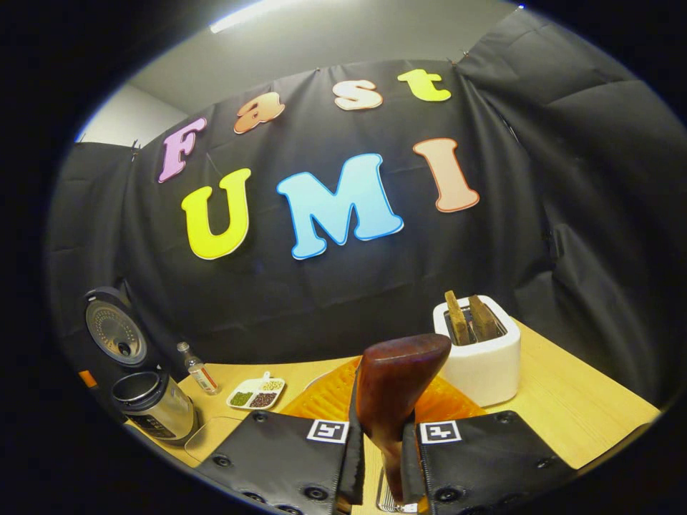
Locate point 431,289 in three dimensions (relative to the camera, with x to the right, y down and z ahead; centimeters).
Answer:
(27.0, 11.3, 66.7)

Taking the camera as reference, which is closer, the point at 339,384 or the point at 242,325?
the point at 339,384

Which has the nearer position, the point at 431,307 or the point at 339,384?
the point at 339,384

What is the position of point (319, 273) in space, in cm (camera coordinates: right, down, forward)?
(-7.4, 5.5, 69.5)

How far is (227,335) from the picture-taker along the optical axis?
0.73 m

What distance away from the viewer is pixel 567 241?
0.47 m

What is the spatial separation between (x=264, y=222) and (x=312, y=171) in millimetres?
241

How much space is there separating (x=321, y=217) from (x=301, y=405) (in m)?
0.65

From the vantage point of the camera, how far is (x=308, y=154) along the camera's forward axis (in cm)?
69.8

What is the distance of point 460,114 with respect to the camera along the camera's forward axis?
671 mm

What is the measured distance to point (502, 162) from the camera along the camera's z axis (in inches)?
24.22

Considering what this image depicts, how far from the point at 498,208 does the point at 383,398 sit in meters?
0.80

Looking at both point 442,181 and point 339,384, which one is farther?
point 442,181

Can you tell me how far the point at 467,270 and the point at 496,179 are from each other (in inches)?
15.17

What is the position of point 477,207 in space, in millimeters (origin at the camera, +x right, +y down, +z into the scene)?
(443, -199, 659)

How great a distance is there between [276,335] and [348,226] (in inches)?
18.43

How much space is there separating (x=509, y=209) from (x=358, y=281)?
58.5 centimetres

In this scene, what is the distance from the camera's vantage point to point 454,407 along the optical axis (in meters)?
0.07

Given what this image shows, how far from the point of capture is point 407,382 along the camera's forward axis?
6.4 cm

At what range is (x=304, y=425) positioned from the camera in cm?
6.3

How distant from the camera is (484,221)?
657mm
